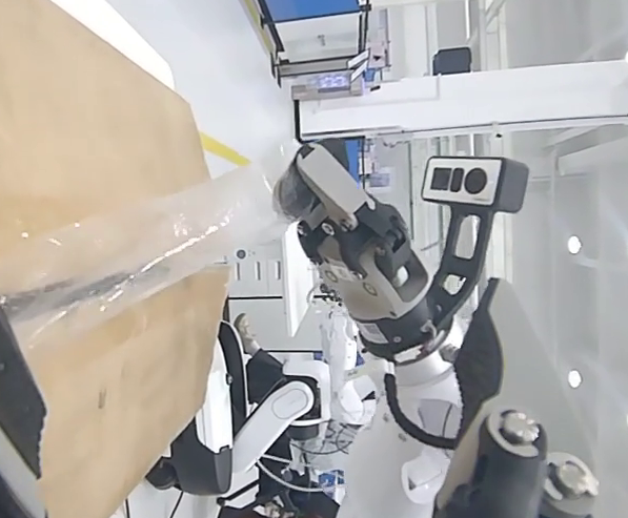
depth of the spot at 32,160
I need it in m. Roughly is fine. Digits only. 0.17
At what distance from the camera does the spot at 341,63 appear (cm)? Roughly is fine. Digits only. 632
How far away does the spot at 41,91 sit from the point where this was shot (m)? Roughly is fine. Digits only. 0.18
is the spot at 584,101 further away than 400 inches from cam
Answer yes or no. No.
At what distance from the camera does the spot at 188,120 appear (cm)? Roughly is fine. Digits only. 37
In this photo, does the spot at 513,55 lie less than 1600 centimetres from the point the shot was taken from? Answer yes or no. Yes.
